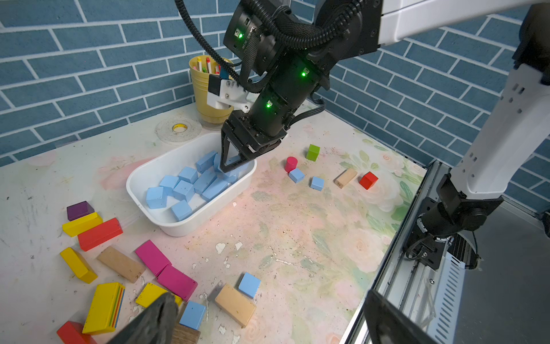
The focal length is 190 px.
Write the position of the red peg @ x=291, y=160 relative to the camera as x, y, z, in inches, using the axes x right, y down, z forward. (2.3, -2.2, 19.7)
